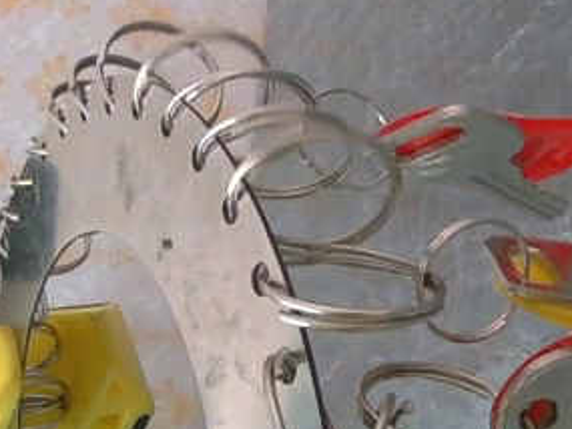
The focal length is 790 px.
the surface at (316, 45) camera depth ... 21in
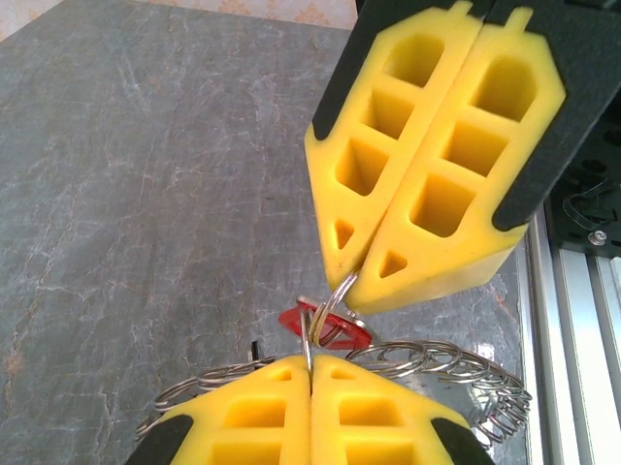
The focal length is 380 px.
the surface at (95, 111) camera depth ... 18in
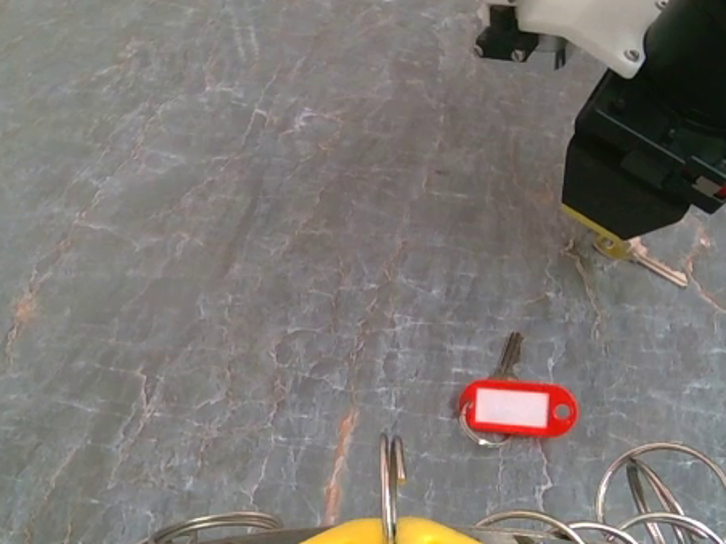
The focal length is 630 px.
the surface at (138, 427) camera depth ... 10in
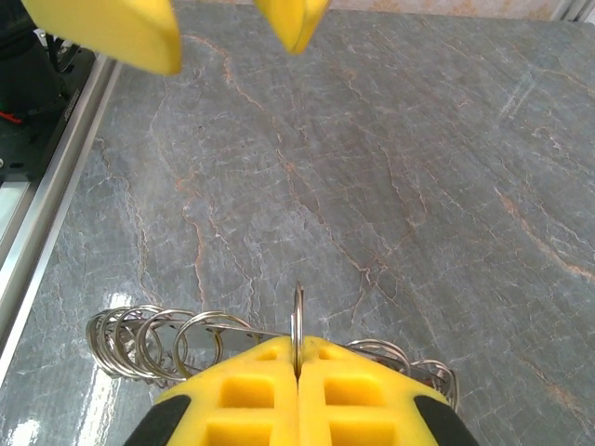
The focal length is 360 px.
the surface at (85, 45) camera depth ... 3in
